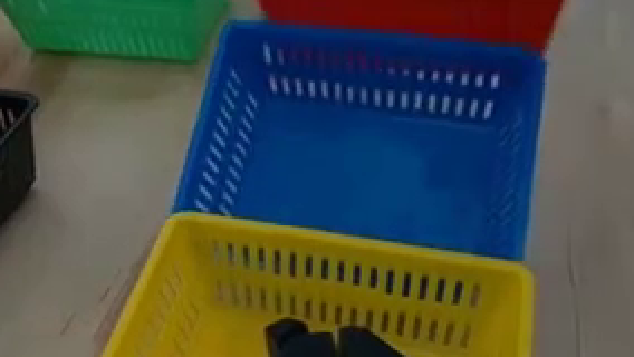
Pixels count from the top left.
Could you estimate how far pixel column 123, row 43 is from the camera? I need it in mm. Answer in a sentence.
I'd estimate 509 mm.

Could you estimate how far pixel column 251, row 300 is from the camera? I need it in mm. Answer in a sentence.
I'd estimate 334 mm.

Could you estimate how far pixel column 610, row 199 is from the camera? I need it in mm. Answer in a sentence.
I'd estimate 413 mm.

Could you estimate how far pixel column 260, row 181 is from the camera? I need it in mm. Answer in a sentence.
I'd estimate 406 mm.

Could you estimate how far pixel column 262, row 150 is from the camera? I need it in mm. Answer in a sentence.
I'd estimate 418 mm.

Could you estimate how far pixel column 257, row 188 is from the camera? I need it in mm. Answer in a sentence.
I'd estimate 403 mm.

